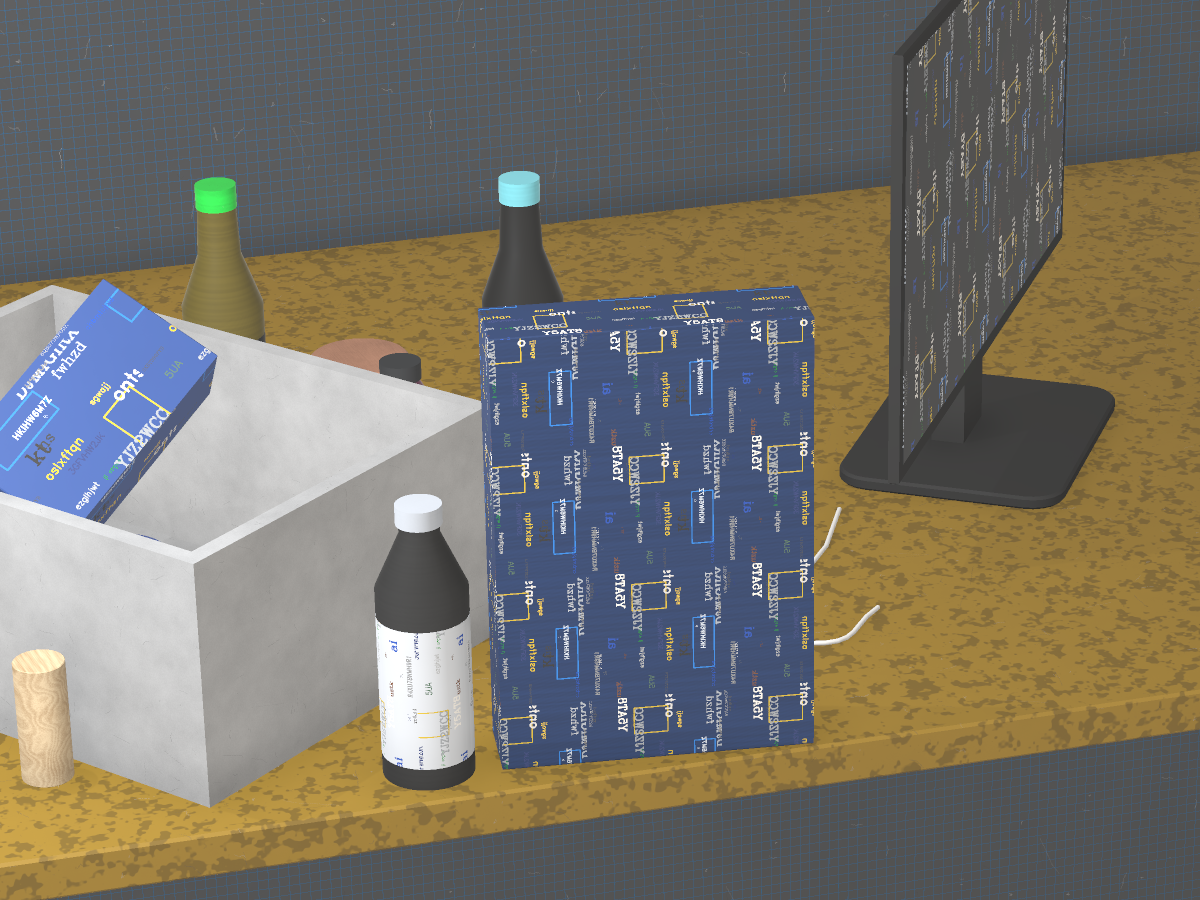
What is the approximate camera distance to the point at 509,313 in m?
2.47

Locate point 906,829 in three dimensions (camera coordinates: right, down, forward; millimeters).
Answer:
(292, 362, 3803)

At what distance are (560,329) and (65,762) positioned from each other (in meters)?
0.43

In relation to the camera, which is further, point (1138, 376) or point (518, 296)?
point (1138, 376)

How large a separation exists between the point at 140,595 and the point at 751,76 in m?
1.14

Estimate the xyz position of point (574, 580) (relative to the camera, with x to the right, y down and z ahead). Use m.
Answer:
(-0.016, 0.082, 2.505)

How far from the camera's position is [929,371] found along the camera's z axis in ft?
9.22

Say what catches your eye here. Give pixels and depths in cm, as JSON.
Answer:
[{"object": "bottle", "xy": [424, 654], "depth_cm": 249.0}, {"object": "box", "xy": [100, 406], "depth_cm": 268.0}]

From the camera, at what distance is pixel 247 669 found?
98.96 inches

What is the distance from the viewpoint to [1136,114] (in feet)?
11.72

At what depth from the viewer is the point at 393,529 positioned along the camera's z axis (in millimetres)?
2608

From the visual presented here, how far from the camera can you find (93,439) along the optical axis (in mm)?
2668

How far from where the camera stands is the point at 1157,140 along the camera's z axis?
3.59 m

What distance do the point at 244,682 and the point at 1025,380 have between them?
82.8cm

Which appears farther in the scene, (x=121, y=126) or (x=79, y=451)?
(x=121, y=126)

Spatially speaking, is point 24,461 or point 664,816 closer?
point 24,461

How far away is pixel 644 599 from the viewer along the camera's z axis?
8.259ft

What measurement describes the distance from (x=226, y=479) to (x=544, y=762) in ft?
1.31
